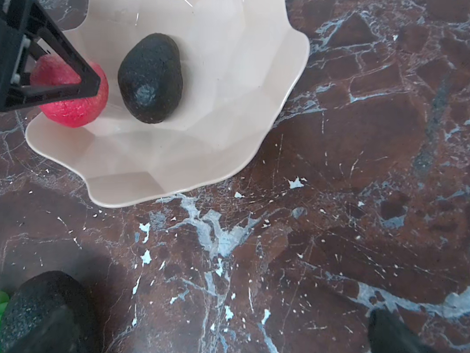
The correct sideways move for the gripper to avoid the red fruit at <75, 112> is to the right.
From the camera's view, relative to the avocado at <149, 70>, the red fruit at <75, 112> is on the left.
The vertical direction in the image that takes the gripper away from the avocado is down.
